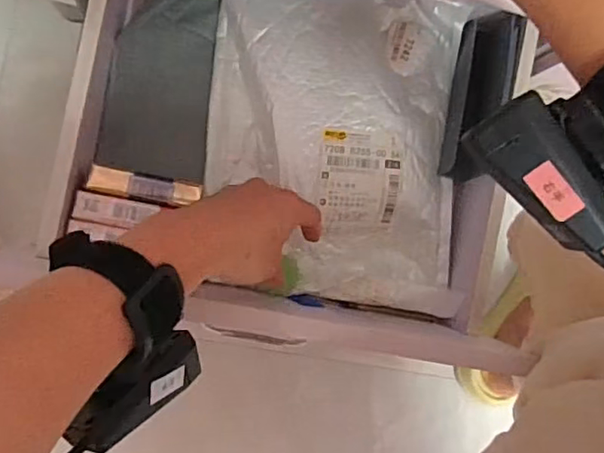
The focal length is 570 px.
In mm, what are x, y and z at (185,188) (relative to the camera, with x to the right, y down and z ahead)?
(-92, -30, 453)

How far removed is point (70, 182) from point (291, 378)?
346 millimetres

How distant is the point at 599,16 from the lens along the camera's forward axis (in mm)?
209

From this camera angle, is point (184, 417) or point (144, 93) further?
point (184, 417)

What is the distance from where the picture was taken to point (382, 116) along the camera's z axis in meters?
0.482

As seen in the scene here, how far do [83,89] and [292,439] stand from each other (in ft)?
1.458

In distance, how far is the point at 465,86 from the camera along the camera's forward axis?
0.521 meters

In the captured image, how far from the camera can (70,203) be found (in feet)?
1.415

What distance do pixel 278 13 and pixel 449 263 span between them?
0.267 meters

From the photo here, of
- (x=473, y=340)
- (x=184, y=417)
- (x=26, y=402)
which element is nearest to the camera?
(x=26, y=402)

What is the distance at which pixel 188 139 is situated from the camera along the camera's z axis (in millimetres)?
506

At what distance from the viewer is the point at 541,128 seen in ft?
0.738

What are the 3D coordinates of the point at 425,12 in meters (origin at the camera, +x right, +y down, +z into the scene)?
(0.112, -0.192, 0.512)

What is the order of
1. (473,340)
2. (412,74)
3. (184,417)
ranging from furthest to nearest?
(184,417)
(412,74)
(473,340)

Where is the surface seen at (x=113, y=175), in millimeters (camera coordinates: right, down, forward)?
(-146, -40, 446)

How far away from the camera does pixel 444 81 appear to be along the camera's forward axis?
524 mm

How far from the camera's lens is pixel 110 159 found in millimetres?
489

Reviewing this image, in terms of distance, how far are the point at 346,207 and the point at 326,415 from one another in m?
0.296

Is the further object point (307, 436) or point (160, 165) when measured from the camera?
point (307, 436)

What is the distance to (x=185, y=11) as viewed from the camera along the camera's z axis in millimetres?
487

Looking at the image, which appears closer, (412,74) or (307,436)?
(412,74)

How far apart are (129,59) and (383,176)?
23.7cm

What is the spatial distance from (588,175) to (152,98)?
37.6cm
